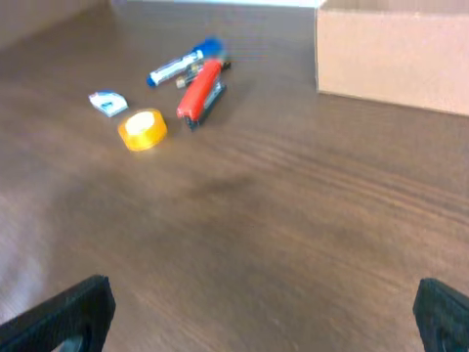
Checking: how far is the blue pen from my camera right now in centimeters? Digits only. 53
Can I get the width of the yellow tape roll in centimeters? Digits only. 5
